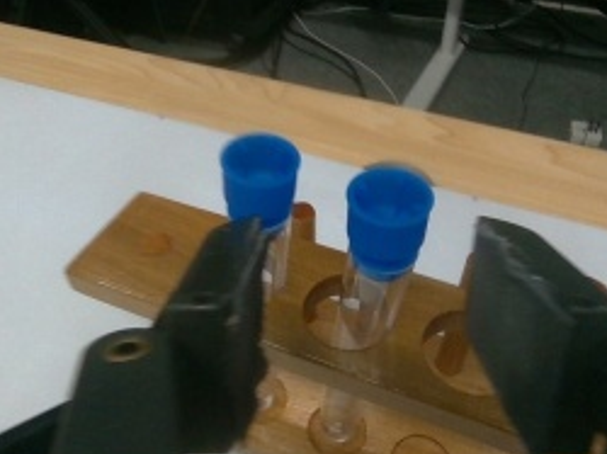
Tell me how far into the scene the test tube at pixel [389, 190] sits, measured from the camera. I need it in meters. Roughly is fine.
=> Around 0.10 m.
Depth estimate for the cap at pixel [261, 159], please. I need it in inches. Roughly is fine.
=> Around 4 in.
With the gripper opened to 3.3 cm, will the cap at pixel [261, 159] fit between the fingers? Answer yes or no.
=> Yes.
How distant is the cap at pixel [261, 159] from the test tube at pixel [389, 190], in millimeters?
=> Around 28 mm.
